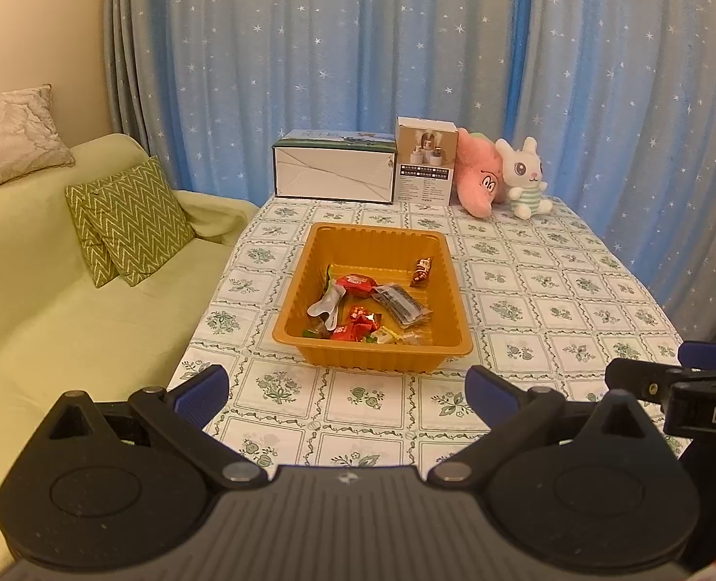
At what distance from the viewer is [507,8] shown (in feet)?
2.149

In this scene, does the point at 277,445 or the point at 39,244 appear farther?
the point at 39,244

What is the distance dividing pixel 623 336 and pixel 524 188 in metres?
0.419

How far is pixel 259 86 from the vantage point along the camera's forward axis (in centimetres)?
105.2

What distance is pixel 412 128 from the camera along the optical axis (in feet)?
2.350

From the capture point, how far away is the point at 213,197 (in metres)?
1.254

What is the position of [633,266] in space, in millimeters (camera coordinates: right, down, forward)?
(940, -73, 964)

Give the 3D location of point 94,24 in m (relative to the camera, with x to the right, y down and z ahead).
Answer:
(-1.131, -1.145, 0.907)

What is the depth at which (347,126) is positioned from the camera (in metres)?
1.063

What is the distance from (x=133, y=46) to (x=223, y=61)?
463 millimetres

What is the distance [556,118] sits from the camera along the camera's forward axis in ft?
2.631

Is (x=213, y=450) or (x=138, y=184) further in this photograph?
(x=138, y=184)

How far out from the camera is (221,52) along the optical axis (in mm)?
1019

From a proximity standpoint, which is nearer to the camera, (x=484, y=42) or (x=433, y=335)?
(x=433, y=335)

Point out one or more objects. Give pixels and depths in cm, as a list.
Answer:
- wrapped candies (357, 325): 44.9 cm
- orange tray (373, 345): 37.0 cm
- curtain (357, 72): 96.0 cm

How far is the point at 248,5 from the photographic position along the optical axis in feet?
2.890

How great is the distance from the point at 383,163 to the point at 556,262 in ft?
1.373

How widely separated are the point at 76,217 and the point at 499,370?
1.297 metres
